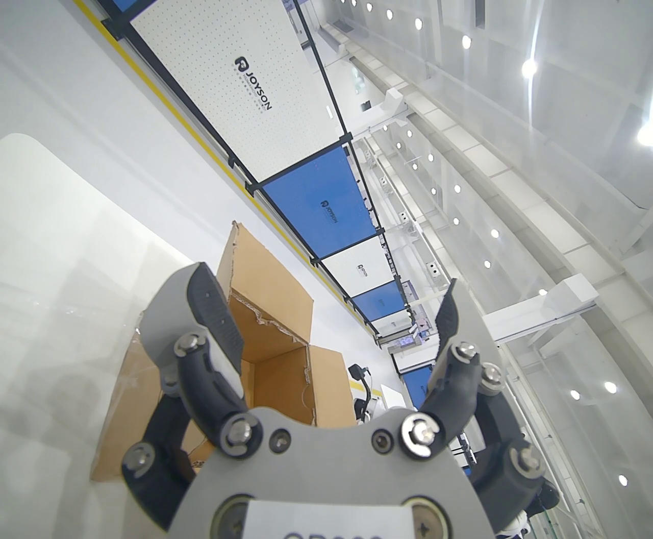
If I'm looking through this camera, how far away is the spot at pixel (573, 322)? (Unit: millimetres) Roughly 6063 millimetres
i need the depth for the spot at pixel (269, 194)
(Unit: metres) Roughly 2.572 metres
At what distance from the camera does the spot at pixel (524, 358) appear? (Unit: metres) Roughly 7.388 metres
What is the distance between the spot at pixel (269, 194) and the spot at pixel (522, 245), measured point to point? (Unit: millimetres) Roughly 7552 millimetres
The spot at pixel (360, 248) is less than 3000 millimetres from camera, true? No
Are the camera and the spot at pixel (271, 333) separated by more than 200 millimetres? Yes
